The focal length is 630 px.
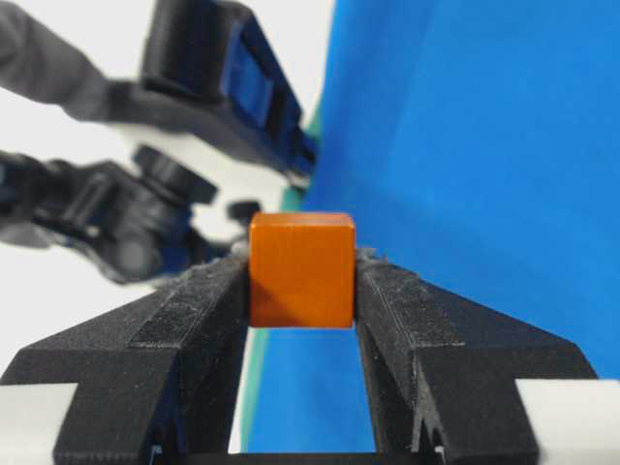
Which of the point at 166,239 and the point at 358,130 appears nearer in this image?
the point at 166,239

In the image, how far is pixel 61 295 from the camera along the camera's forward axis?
46.5 cm

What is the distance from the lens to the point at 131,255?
0.28 m

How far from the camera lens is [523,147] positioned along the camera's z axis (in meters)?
0.40

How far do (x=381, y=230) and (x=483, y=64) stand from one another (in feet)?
0.41

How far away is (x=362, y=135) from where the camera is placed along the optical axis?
40.9cm

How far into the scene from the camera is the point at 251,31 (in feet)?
0.66

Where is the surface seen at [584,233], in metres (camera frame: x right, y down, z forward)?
(0.171, -0.005, 0.386)

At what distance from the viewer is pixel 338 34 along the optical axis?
0.41 meters

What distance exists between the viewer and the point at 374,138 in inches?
16.14

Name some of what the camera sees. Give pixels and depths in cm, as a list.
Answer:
- block (301, 269): 15.1 cm

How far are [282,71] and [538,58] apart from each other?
228 millimetres

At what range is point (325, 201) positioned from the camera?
1.322ft

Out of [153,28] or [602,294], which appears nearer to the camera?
[153,28]

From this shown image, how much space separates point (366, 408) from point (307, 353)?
51mm

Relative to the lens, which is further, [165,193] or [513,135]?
[513,135]

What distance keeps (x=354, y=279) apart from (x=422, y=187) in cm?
26.6

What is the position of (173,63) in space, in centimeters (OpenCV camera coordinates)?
(-3.7, -5.0, 17.8)
